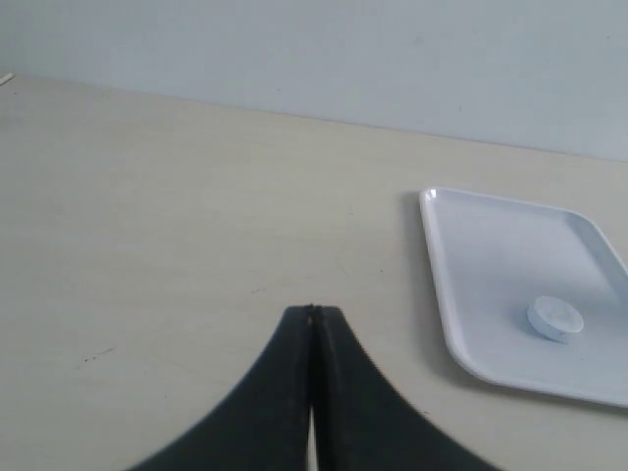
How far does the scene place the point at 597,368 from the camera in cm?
37.0

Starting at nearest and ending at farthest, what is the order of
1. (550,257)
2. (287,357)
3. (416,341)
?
1. (287,357)
2. (416,341)
3. (550,257)

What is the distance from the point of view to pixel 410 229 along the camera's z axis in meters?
0.49

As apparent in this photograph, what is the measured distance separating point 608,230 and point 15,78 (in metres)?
0.75

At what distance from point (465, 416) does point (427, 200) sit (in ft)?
0.85

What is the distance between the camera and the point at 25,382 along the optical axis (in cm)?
29.3

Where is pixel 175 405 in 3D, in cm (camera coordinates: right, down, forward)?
(-8.3, 11.6, 29.5)

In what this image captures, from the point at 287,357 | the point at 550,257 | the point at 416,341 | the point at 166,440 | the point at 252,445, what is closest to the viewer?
the point at 252,445

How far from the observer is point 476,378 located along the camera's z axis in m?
0.34

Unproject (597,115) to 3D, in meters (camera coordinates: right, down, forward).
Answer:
(0.398, -0.138, 0.683)

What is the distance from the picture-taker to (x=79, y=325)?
13.08 inches

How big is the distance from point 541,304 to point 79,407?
1.149ft

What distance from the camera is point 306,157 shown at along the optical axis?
583mm

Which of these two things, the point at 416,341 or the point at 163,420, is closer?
the point at 163,420

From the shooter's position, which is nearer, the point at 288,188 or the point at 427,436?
the point at 427,436

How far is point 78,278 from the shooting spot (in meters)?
0.37

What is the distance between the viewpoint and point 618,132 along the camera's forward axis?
69.9 cm

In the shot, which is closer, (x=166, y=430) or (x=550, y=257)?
(x=166, y=430)

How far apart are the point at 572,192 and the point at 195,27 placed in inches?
20.27

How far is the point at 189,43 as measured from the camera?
2.034 feet

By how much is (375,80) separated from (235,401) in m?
0.62

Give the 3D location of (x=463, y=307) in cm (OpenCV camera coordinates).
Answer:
(12.6, 7.8, 40.4)

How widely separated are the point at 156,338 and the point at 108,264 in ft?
0.28
